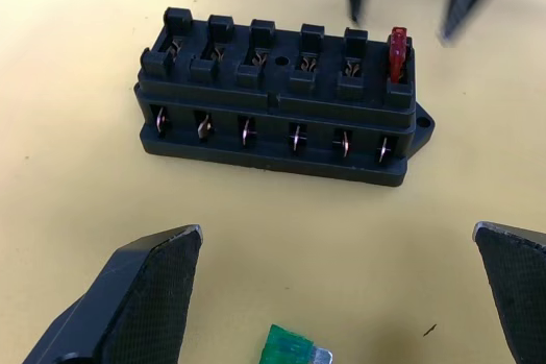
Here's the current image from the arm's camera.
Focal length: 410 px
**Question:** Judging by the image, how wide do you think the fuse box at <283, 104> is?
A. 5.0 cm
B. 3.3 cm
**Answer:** A.

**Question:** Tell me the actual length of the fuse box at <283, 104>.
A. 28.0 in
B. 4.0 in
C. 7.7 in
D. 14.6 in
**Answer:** B.

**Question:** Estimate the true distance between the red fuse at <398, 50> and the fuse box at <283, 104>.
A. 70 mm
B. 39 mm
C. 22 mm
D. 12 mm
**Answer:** B.

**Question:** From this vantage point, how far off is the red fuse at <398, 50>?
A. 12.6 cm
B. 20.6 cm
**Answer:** A.

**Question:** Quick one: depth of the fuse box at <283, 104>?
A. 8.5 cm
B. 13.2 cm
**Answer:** B.

